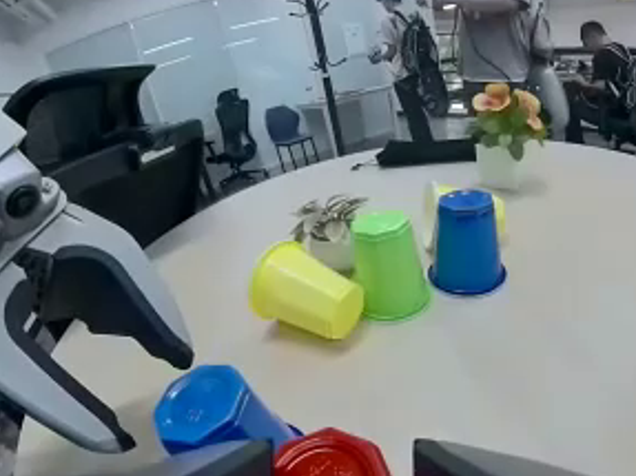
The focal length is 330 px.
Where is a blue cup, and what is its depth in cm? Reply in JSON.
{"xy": [466, 251], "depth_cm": 26.9}
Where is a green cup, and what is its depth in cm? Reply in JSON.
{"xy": [386, 251], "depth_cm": 25.4}
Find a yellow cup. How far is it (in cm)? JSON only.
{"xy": [293, 291], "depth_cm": 25.8}
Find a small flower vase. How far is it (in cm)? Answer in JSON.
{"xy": [499, 169], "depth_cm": 43.7}
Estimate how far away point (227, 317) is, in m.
0.336
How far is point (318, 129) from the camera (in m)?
3.860
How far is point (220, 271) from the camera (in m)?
0.430
